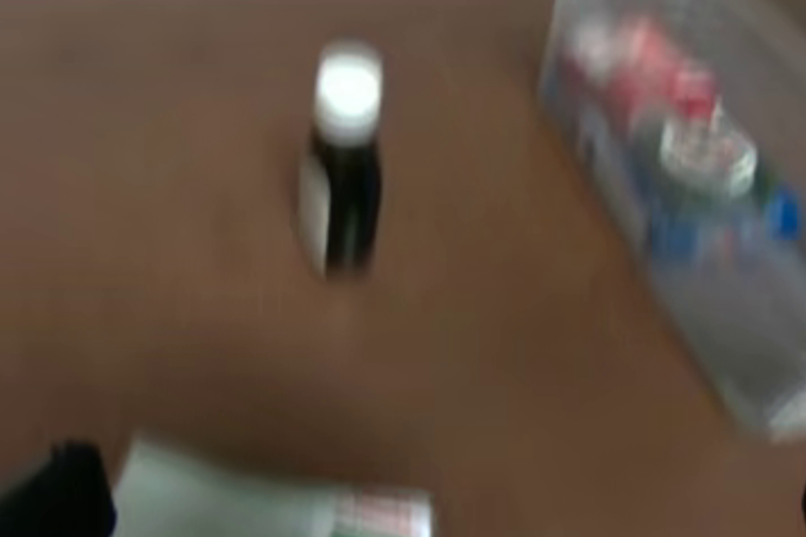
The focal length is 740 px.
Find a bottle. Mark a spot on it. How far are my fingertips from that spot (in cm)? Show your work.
Where the fingertips would meet: at (432, 474), depth ≈ 9.5 cm
Bottle: at (340, 159), depth ≈ 34.3 cm
Forward = object depth − fingertip depth = 34.3 − 9.5 = 24.8 cm
Right of the fingertips ≈ -4.5 cm
Down from the fingertips ≈ -5.9 cm
Total distance = √(forward² + right² + down²) = √(24.8² + (-4.5)² + (-5.9)²) = 25.9 cm
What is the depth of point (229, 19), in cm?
55.6
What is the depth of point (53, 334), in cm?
34.3
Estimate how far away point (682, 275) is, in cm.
39.4
